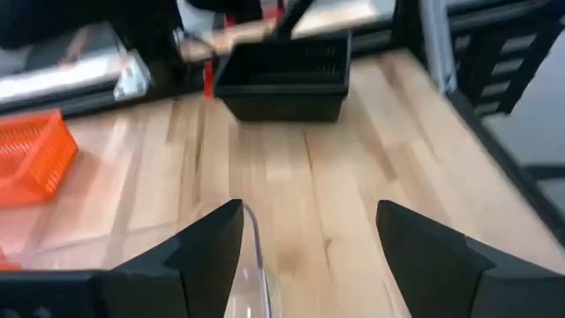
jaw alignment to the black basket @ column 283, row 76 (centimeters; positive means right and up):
(-1.3, 3.1)
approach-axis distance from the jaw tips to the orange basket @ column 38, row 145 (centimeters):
21.7
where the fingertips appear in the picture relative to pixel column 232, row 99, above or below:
below
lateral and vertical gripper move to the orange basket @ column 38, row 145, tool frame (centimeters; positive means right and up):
(-29.7, -3.8)
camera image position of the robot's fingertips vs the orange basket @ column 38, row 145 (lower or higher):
lower
